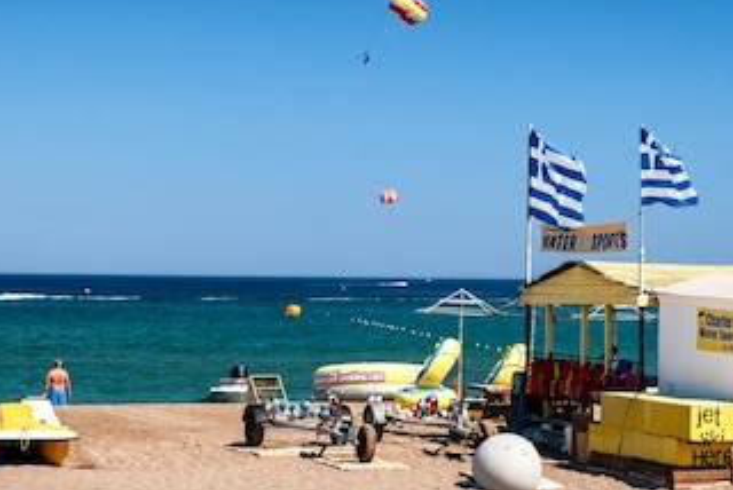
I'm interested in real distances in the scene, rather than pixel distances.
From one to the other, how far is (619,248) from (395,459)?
4.33 m

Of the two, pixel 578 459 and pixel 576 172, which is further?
pixel 576 172

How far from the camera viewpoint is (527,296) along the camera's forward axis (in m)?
21.6

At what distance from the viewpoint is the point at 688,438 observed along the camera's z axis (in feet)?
51.6

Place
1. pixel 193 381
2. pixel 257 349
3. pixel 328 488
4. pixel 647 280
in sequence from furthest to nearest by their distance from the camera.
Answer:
pixel 257 349, pixel 193 381, pixel 647 280, pixel 328 488

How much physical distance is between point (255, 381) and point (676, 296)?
25.6 ft

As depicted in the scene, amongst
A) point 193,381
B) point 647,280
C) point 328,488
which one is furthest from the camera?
point 193,381

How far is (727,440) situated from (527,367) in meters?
5.48

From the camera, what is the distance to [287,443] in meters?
21.0

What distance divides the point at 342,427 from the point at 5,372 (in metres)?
33.1

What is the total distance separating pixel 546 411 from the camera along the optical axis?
20.4m

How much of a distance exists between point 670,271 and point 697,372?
10.2 feet

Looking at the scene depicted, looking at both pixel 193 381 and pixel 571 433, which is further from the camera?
pixel 193 381

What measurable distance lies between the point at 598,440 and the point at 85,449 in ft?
24.3

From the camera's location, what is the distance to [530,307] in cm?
2152

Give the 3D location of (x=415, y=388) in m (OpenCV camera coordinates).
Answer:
(0.94, 2.72, 26.04)

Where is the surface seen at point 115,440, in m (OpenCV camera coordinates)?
(-3.79, 2.98, 21.17)

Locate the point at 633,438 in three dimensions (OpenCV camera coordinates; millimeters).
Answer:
(3326, 2417, 16880)

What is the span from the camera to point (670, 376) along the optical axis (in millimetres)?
18057

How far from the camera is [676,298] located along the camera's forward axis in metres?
18.0

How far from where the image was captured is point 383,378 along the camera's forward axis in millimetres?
32643

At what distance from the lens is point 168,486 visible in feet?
53.2

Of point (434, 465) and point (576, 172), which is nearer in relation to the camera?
point (434, 465)
